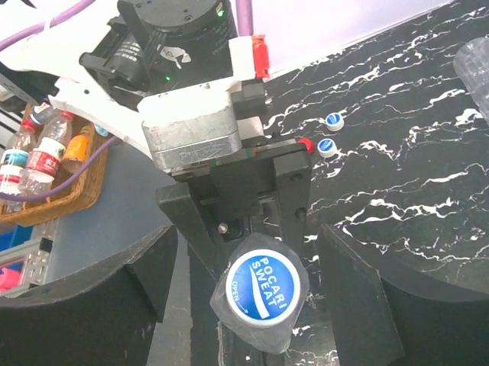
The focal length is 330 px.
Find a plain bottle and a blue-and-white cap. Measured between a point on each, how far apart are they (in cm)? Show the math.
Plain bottle: pixel (20, 146), depth ≈ 81.9 cm
Blue-and-white cap: pixel (263, 281), depth ≈ 12.7 cm
Gap in the image plane ≈ 59.7 cm
Depth gap = 81.9 - 12.7 = 69.2 cm
Total distance = √(gap in the image plane² + depth gap²) = √(59.7² + 69.2²) = 91.4 cm
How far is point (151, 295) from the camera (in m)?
0.110
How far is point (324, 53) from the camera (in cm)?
69.6
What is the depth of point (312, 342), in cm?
45.0
